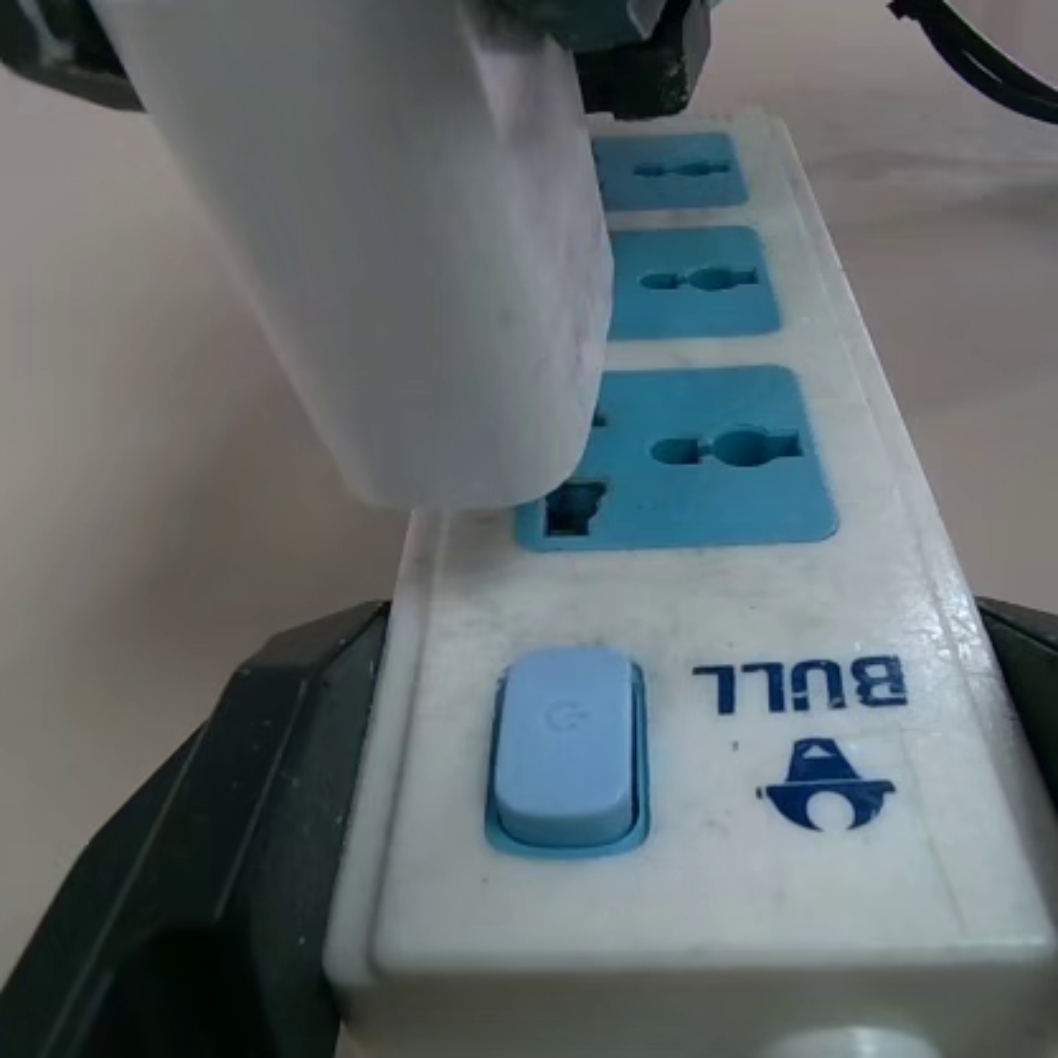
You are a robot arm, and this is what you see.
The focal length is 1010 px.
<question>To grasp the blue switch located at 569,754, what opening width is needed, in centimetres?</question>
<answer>1.2 cm</answer>
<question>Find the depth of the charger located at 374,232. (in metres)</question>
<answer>0.070 m</answer>
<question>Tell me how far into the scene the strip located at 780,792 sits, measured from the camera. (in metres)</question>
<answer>0.080 m</answer>
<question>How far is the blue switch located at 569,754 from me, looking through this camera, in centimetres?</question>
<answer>7.9 cm</answer>
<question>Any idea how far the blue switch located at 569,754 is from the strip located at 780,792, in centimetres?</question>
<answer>1.7 cm</answer>
